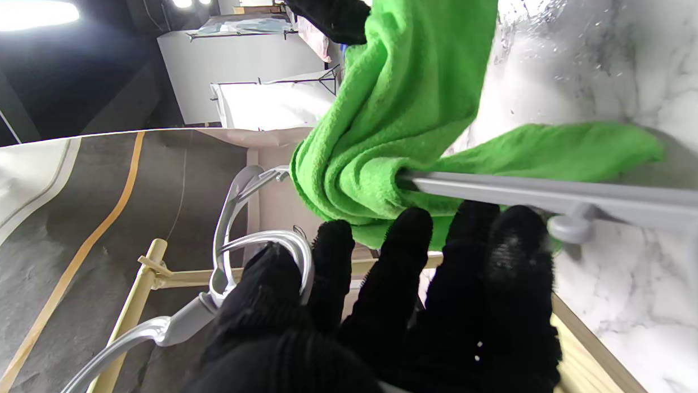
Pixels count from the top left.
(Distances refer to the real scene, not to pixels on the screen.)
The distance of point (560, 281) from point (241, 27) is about 412 cm.
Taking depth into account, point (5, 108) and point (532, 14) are 407 cm apart.
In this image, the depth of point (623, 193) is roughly 8 cm.
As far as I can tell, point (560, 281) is 25 cm from the camera.
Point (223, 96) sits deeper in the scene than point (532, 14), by 356 cm.
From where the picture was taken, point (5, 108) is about 265 cm away.
